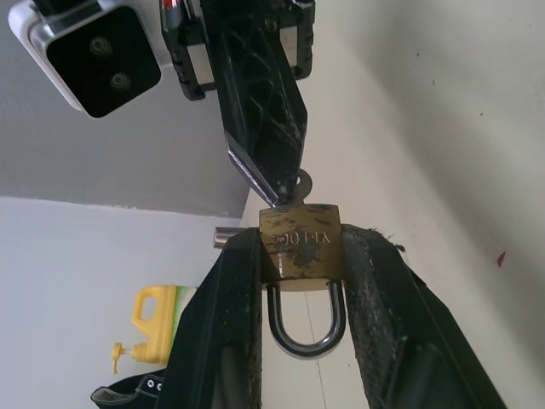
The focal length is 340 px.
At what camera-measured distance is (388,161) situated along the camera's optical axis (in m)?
0.246

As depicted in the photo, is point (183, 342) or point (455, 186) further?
point (455, 186)

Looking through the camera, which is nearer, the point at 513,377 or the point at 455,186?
the point at 513,377

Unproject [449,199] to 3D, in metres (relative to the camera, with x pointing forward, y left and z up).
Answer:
(0.180, -0.095, 0.003)

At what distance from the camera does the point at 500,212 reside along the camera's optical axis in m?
0.149

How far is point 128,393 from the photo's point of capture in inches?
21.24

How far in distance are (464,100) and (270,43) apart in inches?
4.72

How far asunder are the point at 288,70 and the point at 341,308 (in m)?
0.077

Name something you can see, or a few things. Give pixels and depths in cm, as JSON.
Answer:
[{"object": "brass padlock", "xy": [300, 250], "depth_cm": 9.0}, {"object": "key", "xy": [304, 188], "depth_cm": 10.9}]

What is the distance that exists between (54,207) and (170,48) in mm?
845

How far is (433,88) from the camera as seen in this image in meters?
0.203

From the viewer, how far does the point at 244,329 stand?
0.197ft

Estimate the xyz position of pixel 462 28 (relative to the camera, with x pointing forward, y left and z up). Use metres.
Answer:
(0.180, -0.103, 0.096)

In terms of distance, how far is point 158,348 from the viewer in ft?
1.904

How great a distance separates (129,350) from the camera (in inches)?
24.95

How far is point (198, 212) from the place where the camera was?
38.37 inches

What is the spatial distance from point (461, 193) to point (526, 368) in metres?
0.082
